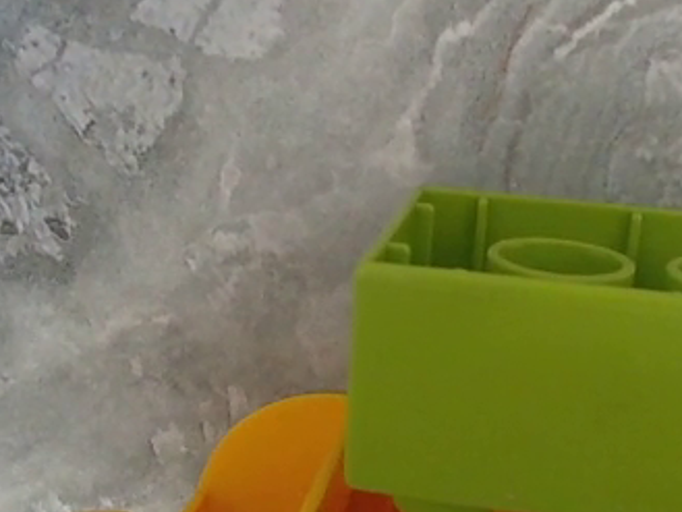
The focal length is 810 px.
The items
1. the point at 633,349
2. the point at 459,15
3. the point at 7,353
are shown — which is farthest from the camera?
the point at 7,353

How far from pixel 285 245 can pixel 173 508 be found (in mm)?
40

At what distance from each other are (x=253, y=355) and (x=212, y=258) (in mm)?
13

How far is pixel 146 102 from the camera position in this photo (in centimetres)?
9.4

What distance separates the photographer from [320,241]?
93 mm

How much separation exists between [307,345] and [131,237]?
25mm

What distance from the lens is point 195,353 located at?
0.101 meters

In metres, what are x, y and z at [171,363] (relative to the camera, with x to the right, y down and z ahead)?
(-0.021, 0.013, 0.102)

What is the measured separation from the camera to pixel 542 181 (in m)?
0.086

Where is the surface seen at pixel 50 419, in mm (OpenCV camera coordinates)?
(-38, 21, 109)

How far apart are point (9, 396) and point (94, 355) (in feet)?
0.048

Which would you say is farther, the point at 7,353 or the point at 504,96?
the point at 7,353

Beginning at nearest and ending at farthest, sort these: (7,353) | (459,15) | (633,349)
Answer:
(633,349) → (459,15) → (7,353)

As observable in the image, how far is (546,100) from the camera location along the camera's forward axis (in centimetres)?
8.3

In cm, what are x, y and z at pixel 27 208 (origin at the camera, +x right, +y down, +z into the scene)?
(-3.8, -0.6, 10.1)

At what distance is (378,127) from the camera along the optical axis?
88 millimetres

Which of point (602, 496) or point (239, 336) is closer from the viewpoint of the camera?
point (602, 496)

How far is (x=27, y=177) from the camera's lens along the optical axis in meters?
0.100

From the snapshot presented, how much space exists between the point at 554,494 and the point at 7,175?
75mm

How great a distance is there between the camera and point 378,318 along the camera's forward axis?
60 mm

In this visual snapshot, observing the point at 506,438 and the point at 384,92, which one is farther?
the point at 384,92

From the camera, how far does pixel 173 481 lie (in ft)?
0.351
